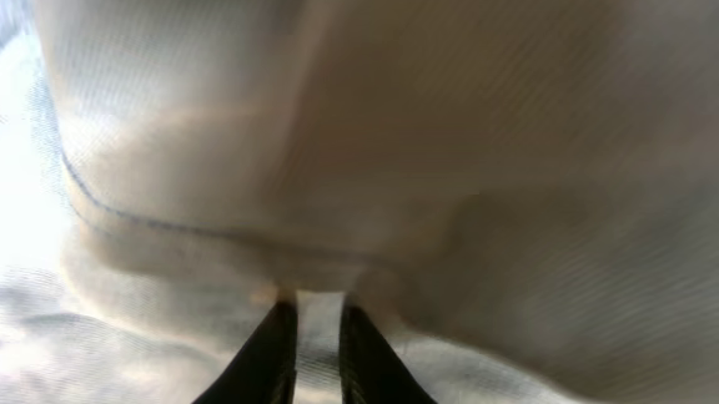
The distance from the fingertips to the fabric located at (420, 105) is 5.5 cm.
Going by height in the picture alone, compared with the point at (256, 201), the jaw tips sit lower.
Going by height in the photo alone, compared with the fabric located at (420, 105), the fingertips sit lower.
